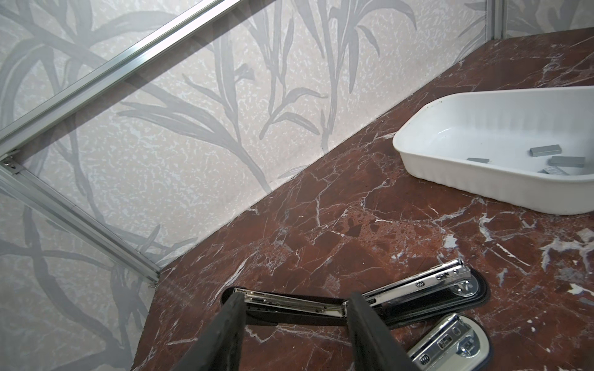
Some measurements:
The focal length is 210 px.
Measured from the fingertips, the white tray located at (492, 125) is 45 centimetres away.
